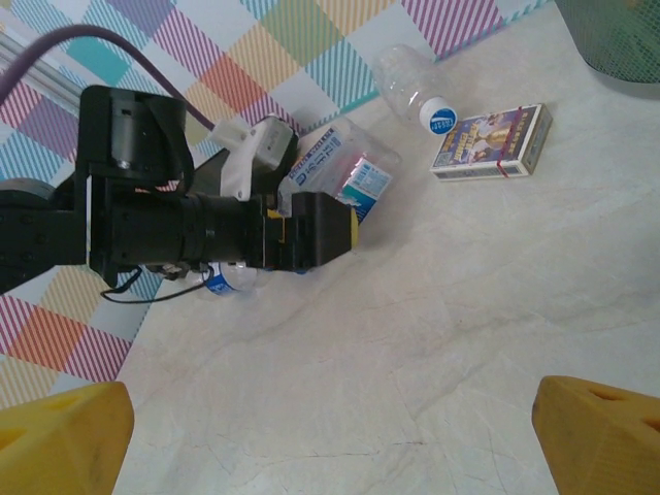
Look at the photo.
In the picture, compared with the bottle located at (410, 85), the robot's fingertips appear lower.
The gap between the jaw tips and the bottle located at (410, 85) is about 373 millimetres.
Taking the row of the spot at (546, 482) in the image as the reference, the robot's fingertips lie above it.
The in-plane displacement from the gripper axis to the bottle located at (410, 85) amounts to 81 millimetres right and 42 millimetres up.
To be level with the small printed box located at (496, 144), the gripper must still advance 270 millimetres.
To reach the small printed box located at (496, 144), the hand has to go right.
